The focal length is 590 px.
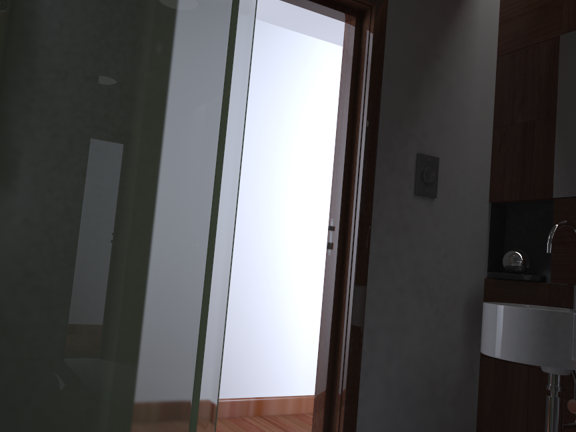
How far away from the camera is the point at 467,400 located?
2381 millimetres

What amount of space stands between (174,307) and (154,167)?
9.6 inches

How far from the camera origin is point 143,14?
1.02 metres

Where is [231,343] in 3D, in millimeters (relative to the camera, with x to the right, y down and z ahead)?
(-341, 770, 3598)

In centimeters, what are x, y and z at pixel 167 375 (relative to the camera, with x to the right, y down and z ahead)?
(-21, 27, 102)

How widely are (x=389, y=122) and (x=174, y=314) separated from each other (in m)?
1.43

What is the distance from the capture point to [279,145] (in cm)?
380

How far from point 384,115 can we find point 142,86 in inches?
53.6

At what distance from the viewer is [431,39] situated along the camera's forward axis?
2.35 m

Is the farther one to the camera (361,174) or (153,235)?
(361,174)

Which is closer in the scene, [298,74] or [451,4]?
[451,4]

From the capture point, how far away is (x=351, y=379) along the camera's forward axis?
210 cm

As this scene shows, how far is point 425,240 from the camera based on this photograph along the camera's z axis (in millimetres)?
2296

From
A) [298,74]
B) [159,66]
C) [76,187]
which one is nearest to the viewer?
[76,187]

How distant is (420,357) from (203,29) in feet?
5.33

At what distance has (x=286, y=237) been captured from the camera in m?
3.81

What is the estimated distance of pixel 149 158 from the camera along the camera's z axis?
101cm

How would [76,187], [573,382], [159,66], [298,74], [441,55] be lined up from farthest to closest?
1. [298,74]
2. [441,55]
3. [573,382]
4. [159,66]
5. [76,187]

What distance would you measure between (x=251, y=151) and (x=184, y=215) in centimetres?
269

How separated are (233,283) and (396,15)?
6.39 ft

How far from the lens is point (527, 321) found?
69.9 inches

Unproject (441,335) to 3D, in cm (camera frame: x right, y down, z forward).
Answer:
(60, 47, 232)

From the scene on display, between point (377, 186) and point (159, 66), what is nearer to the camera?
point (159, 66)
